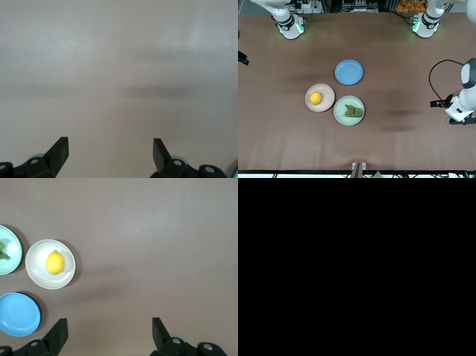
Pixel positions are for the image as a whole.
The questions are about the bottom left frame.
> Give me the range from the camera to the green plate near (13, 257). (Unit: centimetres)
57.9 cm
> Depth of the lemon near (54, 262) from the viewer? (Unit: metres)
0.518 m
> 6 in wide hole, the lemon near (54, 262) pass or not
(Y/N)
Y
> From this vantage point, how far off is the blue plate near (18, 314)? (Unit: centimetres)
62.0 cm
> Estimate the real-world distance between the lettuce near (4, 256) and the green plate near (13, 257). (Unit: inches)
1.2 in
